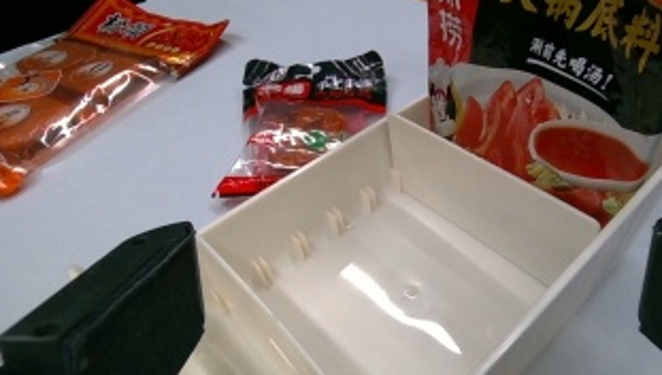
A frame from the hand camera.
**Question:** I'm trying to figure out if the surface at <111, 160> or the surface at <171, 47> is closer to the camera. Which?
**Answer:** The surface at <111, 160>.

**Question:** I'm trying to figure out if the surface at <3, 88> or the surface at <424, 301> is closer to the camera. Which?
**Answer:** The surface at <424, 301>.

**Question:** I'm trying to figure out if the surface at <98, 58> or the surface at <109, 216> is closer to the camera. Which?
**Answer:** The surface at <109, 216>.

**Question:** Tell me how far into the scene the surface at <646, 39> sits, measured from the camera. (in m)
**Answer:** 0.139 meters.

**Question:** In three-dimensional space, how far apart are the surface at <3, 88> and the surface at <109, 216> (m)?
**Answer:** 0.199 meters.

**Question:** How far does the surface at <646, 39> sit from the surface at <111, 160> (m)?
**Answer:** 0.350 meters.

